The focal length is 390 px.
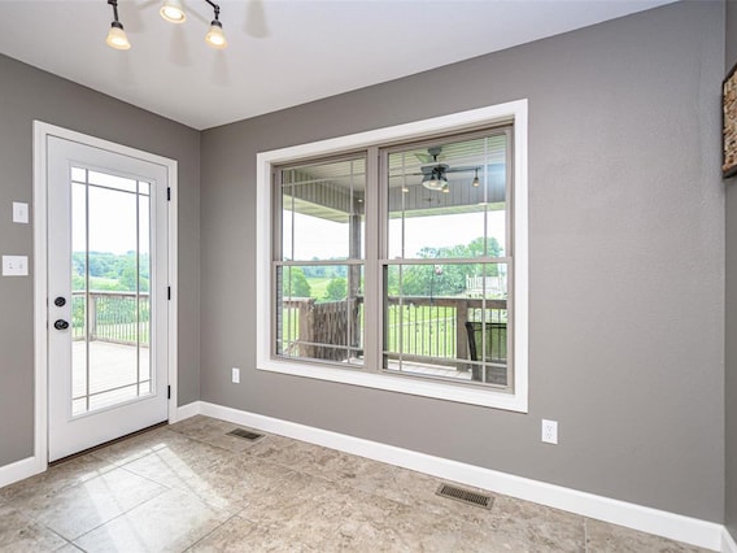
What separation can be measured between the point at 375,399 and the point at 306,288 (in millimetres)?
1080

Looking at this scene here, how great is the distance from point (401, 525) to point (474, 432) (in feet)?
2.31

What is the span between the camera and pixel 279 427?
10.3 feet

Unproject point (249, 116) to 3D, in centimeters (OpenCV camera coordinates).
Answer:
(-103, -138, 332)

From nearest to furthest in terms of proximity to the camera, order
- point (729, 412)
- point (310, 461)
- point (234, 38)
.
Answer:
point (729, 412) < point (234, 38) < point (310, 461)

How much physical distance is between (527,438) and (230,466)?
1920mm

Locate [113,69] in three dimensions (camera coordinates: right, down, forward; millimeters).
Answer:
(-1697, -1376, 2558)

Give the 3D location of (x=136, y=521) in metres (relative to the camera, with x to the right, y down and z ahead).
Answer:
(-1.21, 1.27, 2.00)

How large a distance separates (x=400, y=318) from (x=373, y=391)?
55 centimetres

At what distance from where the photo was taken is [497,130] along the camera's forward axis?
244cm

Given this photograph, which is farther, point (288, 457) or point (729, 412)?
point (288, 457)

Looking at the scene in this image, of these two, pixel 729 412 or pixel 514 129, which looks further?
pixel 514 129

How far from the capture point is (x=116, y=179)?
296 cm

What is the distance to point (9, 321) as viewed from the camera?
2.39 m

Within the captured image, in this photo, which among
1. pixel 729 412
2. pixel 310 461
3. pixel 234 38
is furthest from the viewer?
pixel 310 461

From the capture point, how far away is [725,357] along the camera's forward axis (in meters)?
1.82

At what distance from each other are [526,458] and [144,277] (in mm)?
3111

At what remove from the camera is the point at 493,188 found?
2468mm

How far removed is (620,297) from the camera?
6.70 feet

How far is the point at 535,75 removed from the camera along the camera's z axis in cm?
225

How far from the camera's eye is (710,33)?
6.08 feet

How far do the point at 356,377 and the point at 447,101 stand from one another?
1.99m

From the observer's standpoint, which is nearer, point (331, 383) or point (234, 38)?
point (234, 38)
